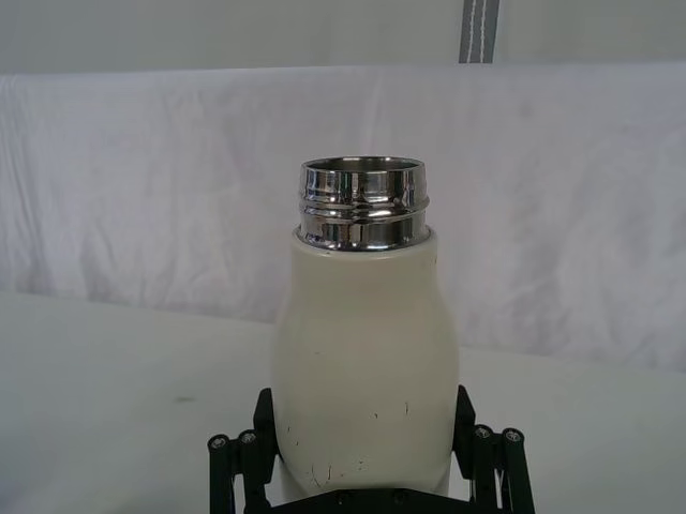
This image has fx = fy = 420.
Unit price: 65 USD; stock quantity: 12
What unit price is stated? The stated unit price is 65 USD.
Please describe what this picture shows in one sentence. The picture shows an open, cream-coloured bottle with a shiny threaded metal neck between the black fingers of a gripper, with a pale surface and a white cloth behind it.
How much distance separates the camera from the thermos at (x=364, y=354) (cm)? 12.8 cm
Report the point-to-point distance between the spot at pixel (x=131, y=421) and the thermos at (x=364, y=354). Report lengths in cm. 32.3 cm
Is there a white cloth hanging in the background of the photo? Yes, a white cloth hangs in the background.
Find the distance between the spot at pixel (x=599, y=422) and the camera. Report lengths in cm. 36.2 cm
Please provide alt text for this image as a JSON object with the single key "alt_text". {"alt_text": "A cream-coloured bottle with a shiny metal neck held between black gripper fingers, in front of a white cloth."}
